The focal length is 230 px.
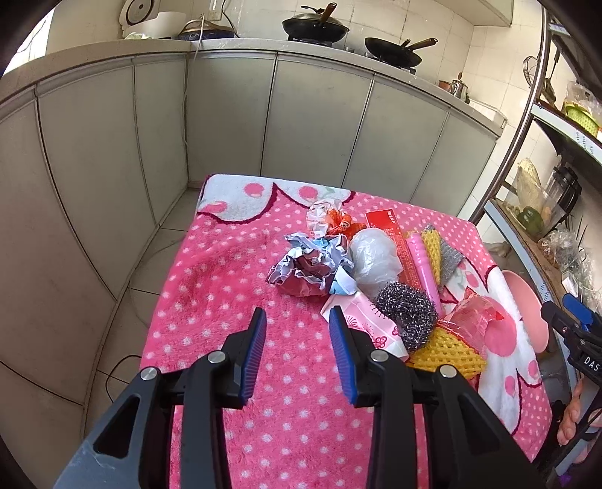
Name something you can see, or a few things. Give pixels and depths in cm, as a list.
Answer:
- steel wool ball (408, 308): 17.2 cm
- crumpled foil wrapper (312, 265): 18.9 cm
- pink dotted cloth (210, 301): 20.3 cm
- white plastic bag (374, 259): 20.1 cm

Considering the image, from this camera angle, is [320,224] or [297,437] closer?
[297,437]

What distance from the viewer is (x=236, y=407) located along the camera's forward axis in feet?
0.213

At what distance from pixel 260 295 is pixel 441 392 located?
18.2cm

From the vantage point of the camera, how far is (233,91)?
751 millimetres

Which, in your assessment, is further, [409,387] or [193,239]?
[193,239]

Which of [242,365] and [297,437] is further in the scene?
[297,437]

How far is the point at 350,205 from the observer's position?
0.341m

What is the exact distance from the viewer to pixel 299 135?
0.909 meters

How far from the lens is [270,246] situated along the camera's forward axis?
26.2cm

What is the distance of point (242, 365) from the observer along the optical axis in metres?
0.074

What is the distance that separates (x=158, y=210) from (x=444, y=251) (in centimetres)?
96.6

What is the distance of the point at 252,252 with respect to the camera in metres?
0.250

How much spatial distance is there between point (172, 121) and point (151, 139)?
17.0cm

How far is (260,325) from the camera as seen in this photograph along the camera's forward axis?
104 mm

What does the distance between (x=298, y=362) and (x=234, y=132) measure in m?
0.994

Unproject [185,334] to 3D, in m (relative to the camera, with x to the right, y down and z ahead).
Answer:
(-0.095, 0.066, 0.169)

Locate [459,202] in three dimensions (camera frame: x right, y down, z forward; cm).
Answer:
(94.3, -31.2, 110.7)
